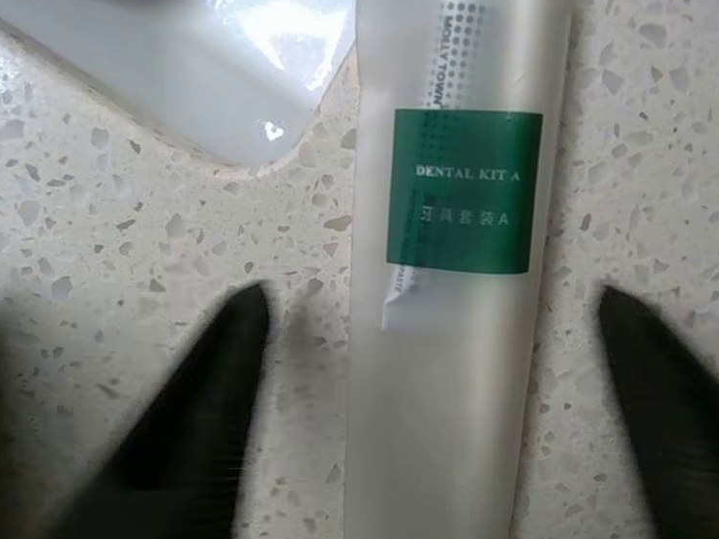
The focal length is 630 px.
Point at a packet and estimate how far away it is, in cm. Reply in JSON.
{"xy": [451, 386], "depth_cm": 12.3}
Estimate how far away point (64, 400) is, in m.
0.142
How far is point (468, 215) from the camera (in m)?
0.113
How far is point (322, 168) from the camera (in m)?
0.126
